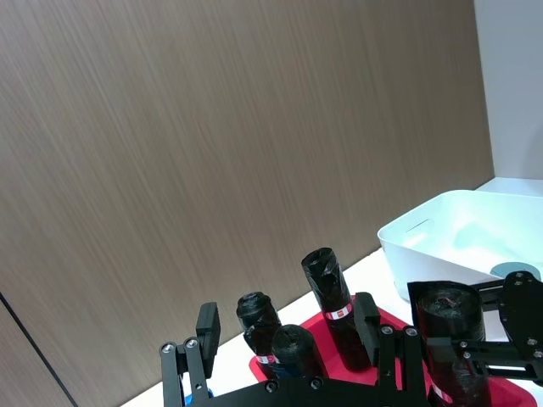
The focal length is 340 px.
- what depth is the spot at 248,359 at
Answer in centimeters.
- roughly 52 centimeters
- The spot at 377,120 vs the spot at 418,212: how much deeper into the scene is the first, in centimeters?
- roughly 10 centimeters
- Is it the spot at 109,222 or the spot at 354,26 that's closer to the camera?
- the spot at 109,222
